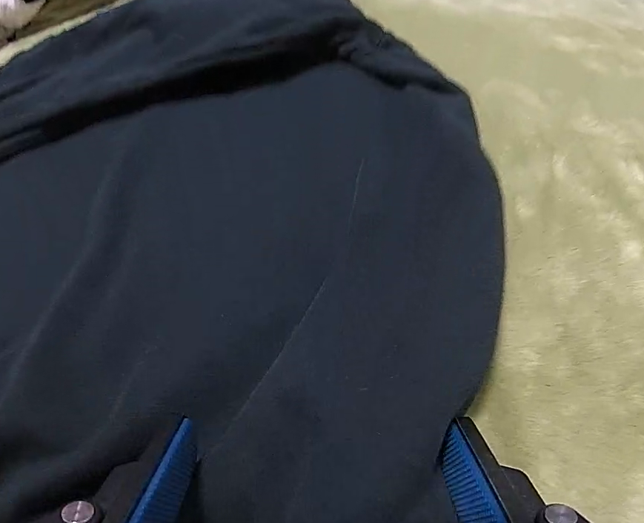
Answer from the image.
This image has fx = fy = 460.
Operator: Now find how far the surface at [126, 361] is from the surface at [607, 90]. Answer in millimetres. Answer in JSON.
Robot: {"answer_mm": 305}
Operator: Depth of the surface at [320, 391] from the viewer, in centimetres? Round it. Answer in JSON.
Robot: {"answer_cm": 12}
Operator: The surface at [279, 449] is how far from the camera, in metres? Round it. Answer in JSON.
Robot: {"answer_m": 0.11}
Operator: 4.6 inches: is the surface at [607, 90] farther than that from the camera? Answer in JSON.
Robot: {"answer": true}
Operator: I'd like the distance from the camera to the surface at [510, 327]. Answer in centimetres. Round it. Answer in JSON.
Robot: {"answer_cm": 15}
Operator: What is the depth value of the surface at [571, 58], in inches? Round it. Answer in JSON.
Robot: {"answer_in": 11}
